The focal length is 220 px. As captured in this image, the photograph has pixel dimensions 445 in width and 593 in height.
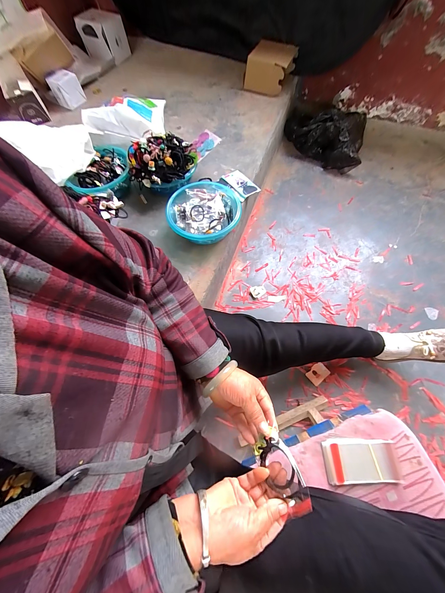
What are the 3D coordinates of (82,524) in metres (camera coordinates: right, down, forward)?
(-0.112, 0.181, 0.174)

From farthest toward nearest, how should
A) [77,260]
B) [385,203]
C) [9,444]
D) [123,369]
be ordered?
[385,203]
[123,369]
[77,260]
[9,444]

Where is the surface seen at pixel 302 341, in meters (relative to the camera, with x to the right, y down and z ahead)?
(0.209, 0.118, 0.568)

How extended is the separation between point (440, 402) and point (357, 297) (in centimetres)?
39.7

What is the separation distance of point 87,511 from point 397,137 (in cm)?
179.4

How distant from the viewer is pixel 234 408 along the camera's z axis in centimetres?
35.8

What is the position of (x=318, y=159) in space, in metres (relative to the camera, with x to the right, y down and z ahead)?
(0.485, -0.692, 1.104)

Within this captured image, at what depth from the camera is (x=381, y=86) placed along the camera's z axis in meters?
1.11

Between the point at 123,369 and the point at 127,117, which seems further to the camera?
the point at 127,117

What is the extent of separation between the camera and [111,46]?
1.35 m

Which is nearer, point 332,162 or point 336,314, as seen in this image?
point 336,314

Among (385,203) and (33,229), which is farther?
(385,203)

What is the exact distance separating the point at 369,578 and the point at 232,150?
115.5 centimetres

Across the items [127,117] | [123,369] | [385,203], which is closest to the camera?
[123,369]

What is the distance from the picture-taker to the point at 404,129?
121.3 cm

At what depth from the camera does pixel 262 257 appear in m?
0.91

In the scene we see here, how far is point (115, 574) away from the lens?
0.732 ft

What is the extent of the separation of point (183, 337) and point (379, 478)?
42.9 centimetres

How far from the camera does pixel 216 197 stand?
26.63 inches

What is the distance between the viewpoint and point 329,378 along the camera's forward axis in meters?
0.71

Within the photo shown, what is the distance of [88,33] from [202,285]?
1822 millimetres

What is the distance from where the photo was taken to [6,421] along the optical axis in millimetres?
121

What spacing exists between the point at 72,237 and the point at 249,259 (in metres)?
0.78
